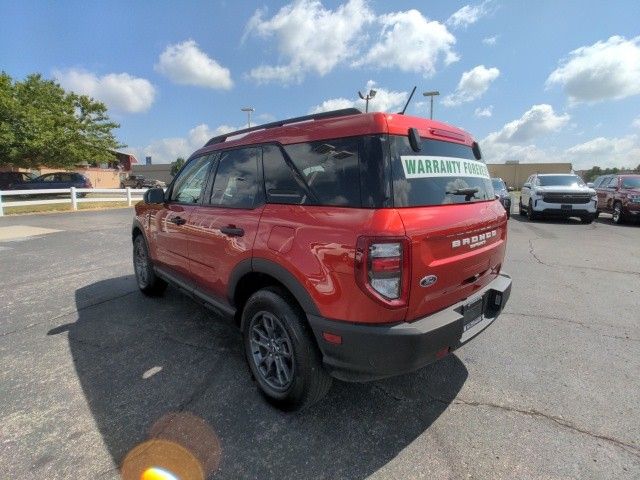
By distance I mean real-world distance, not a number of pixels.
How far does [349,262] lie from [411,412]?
50.2 inches

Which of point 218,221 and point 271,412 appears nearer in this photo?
point 271,412

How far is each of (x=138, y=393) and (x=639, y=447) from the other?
3.28m

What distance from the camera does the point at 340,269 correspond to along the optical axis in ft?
6.75

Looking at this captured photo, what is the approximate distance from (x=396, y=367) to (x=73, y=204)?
1852 cm

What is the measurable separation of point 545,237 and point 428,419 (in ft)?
29.9

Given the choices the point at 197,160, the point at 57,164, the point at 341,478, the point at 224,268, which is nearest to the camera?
the point at 341,478

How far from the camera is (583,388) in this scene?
9.30 ft

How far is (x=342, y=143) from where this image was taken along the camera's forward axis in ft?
7.38

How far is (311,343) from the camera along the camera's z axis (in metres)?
2.32

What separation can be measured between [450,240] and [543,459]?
134 cm

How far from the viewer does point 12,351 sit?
135 inches

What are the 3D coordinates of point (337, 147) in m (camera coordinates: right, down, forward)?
(0.11, -0.56, 2.27)

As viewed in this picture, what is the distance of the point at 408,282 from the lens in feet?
6.69

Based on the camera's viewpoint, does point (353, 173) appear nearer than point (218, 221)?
Yes

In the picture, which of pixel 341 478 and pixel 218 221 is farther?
pixel 218 221

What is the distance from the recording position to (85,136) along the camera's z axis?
27.4m

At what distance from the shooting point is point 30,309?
4461 mm

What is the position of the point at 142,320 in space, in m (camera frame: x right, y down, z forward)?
(-1.96, 0.89, 4.12)

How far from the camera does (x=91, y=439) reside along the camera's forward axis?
2.29 metres

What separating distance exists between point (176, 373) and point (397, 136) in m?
2.49

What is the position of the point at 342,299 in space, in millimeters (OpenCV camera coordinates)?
(126, 332, 2084)

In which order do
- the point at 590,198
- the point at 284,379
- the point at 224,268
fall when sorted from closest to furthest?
the point at 284,379 < the point at 224,268 < the point at 590,198
